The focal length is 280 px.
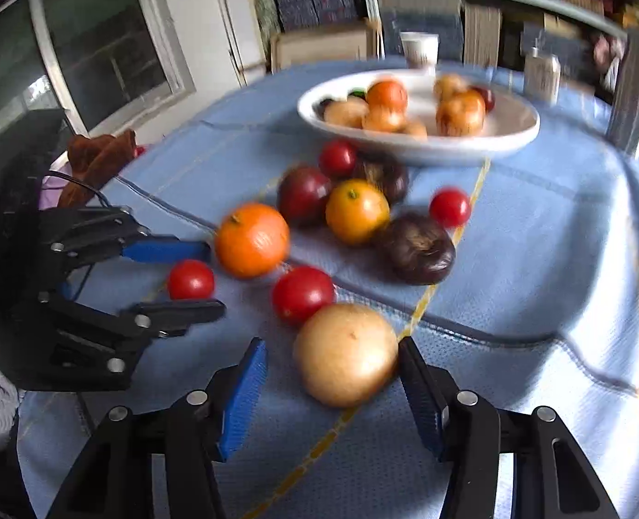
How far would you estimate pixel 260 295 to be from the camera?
163mm

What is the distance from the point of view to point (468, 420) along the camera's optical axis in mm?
59

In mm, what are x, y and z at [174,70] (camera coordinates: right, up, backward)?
(-745, 963, -1064)

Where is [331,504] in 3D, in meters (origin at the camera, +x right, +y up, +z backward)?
(0.003, -0.094, -0.079)

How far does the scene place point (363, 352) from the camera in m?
0.099

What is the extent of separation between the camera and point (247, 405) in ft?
0.274

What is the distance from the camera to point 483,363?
109 mm

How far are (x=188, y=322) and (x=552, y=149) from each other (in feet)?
1.209

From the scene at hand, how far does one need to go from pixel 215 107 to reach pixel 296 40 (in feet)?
3.734

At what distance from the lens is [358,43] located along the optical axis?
3.469 feet

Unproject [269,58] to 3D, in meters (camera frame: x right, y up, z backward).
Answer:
(-0.309, 1.195, -1.365)

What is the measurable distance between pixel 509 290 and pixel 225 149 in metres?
0.339

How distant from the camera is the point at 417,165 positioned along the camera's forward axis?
215mm

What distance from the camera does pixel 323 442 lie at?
10.0 cm

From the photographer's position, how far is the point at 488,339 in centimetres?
11.6

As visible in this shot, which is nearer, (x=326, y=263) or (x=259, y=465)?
(x=259, y=465)

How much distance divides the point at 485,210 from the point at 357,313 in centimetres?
13.3

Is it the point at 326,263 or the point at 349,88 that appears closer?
the point at 326,263

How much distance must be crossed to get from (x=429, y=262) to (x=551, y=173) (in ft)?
0.619

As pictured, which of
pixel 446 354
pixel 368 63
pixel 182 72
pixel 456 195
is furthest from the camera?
pixel 182 72

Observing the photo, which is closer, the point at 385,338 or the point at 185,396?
the point at 185,396

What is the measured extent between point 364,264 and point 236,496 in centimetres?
14.0

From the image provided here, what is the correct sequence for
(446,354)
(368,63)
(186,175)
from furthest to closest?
(368,63) → (186,175) → (446,354)
